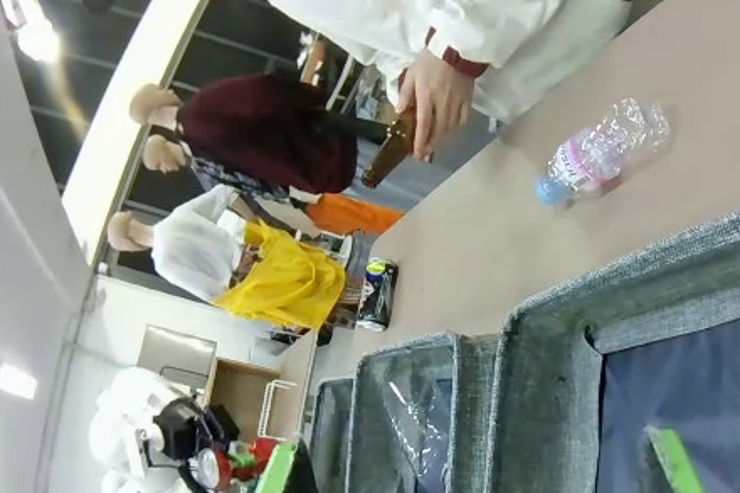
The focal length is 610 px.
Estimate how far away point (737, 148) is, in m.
0.433
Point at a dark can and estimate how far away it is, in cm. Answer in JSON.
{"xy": [374, 291], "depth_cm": 112.1}
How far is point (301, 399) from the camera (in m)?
2.370
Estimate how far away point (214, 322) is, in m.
6.026
